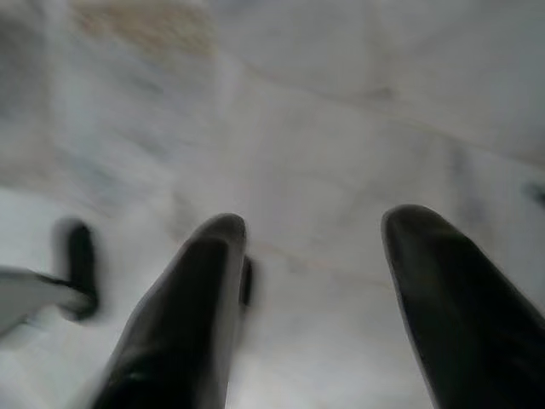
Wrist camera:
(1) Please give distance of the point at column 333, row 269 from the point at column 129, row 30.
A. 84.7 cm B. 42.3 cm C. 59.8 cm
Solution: C
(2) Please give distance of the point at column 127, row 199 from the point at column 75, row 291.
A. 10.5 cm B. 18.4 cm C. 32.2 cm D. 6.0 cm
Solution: B
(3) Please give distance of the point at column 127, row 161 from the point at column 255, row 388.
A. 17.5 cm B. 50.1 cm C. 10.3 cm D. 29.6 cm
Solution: B
